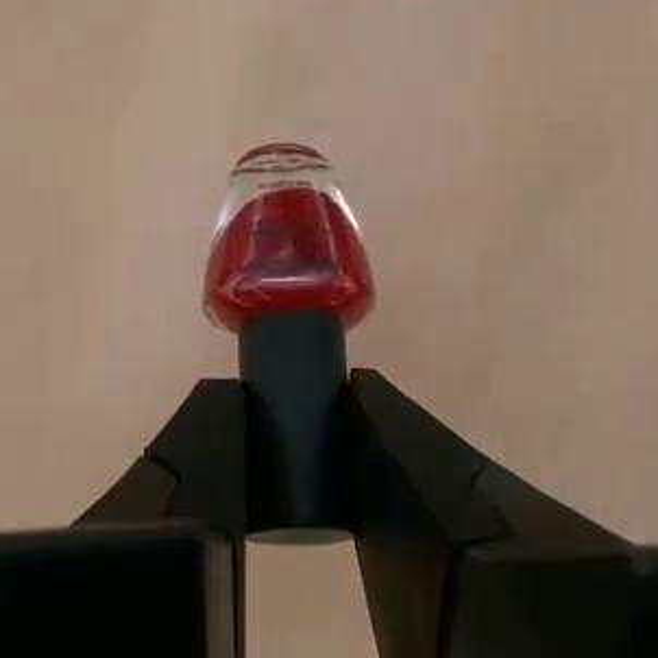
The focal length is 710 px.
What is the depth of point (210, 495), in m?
0.07
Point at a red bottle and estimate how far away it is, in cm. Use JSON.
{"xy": [286, 262], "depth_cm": 10.5}
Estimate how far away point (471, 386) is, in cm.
16.9
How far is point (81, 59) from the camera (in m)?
0.18
